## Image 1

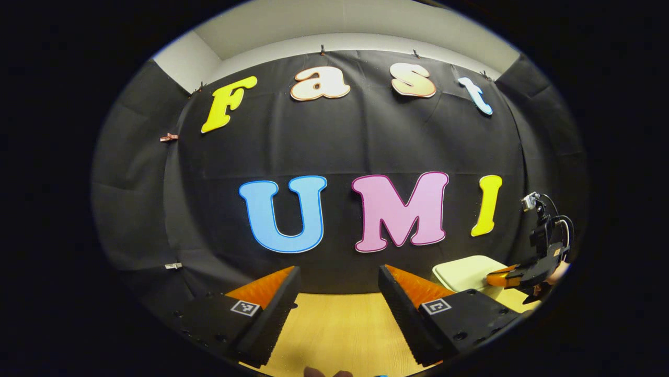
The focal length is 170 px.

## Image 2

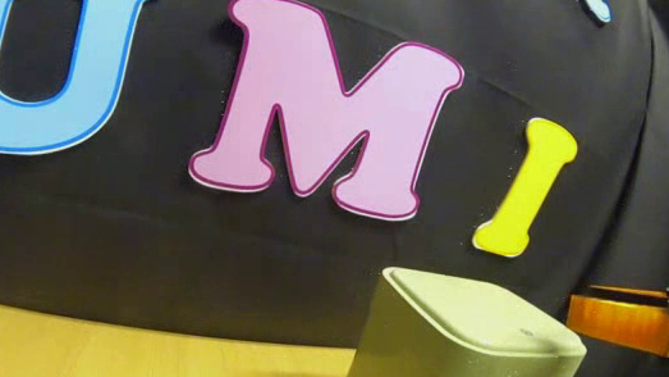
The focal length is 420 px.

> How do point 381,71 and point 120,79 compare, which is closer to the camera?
Point 120,79.
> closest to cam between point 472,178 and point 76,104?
Point 76,104 is nearer.
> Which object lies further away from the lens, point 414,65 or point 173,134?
That's point 414,65.
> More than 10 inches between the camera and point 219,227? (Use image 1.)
Yes.
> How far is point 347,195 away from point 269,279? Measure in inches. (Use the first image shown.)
Estimated: 16.7 inches.
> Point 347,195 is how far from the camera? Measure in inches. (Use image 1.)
The camera is 20.3 inches from point 347,195.
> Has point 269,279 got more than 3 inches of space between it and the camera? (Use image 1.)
Yes.
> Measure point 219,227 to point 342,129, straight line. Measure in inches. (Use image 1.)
About 24.8 inches, straight-line.
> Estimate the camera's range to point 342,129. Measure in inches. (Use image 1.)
20.0 inches or so.
